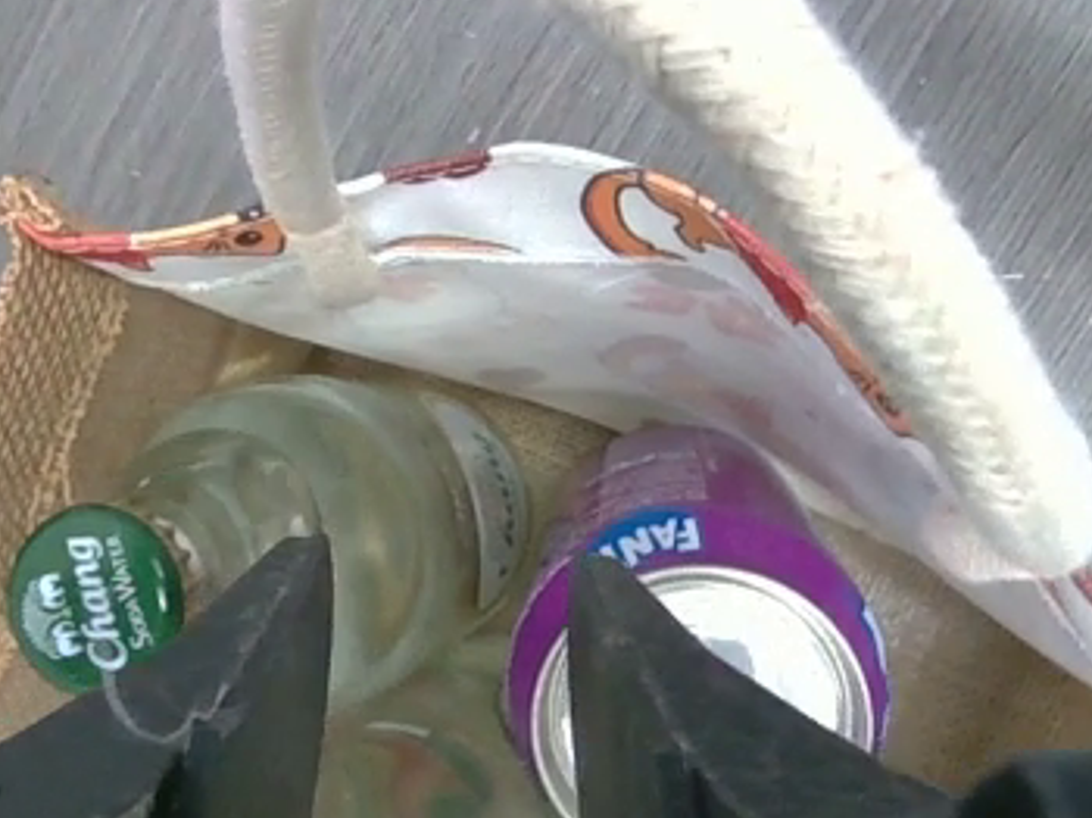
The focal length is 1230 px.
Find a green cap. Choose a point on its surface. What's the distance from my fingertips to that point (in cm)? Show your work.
Where the fingertips would meet: at (443, 569), depth: about 14.9 cm
Green cap: at (101, 597), depth: about 16.2 cm
Forward = object depth - fingertip depth = 16.2 - 14.9 = 1.3 cm
Right of the fingertips: about -4.6 cm
Down from the fingertips: about 0.5 cm
Total distance = sqrt(forward^2 + right^2 + down^2) = sqrt(1.3^2 + (-4.6)^2 + 0.5^2) = 4.8 cm
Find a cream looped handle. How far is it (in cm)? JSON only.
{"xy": [709, 20], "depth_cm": 7.3}
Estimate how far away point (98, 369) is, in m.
0.202
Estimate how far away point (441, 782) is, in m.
0.211
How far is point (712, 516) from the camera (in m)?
0.203
